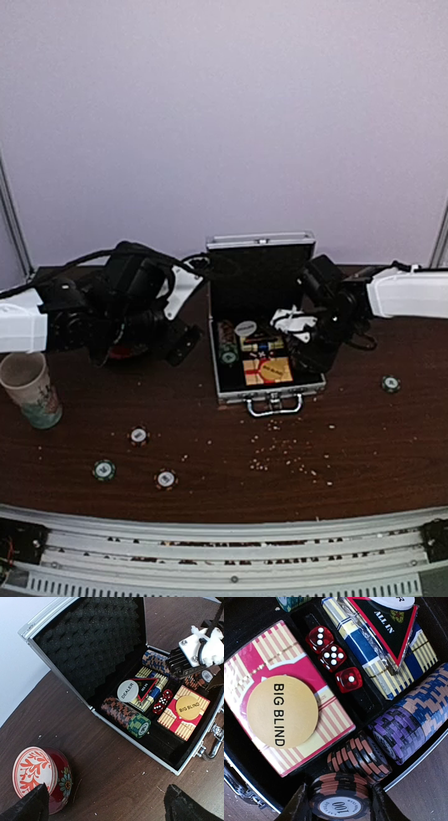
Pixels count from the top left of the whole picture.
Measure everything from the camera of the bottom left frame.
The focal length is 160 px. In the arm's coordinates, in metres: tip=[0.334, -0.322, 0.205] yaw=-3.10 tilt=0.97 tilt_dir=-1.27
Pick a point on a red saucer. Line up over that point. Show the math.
Red saucer: at (40, 776)
Spot straight below the gripper: (143, 791)
Error right in the image ≈ -0.216 m
Error up in the image ≈ 0.025 m
Image right, in the arm's axes = (cos(yaw), sin(yaw)) = (cos(-3.10), sin(-3.10)) = (-0.999, -0.042)
Image up, in the arm's axes = (-sin(yaw), cos(yaw)) = (0.042, -0.999)
Move = error right · image right + error up · image up = -0.216 · (-0.999, -0.042) + 0.025 · (0.042, -0.999) = (0.217, -0.016) m
Target = tip + move = (0.334, -0.322) + (0.217, -0.016) = (0.551, -0.338) m
Distance to move = √(0.217² + (-0.016)²) = 0.218 m
Lined up before the move (within 0.02 m)? 0.218 ≥ 0.02, so no
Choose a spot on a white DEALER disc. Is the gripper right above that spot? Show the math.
White DEALER disc: at (127, 690)
Spot straight below the gripper: (143, 791)
Error right in the image ≈ -0.008 m
Error up in the image ≈ 0.188 m
Image right, in the arm's axes = (cos(yaw), sin(yaw)) = (cos(-3.10), sin(-3.10)) = (-0.999, -0.042)
Image up, in the arm's axes = (-sin(yaw), cos(yaw)) = (0.042, -0.999)
Move = error right · image right + error up · image up = -0.008 · (-0.999, -0.042) + 0.188 · (0.042, -0.999) = (0.016, -0.187) m
Target = tip + move = (0.334, -0.322) + (0.016, -0.187) = (0.350, -0.509) m
Distance to move = √(0.016² + (-0.187)²) = 0.188 m
Lined up (within 0.02 m)? 0.188 ≥ 0.02, so no
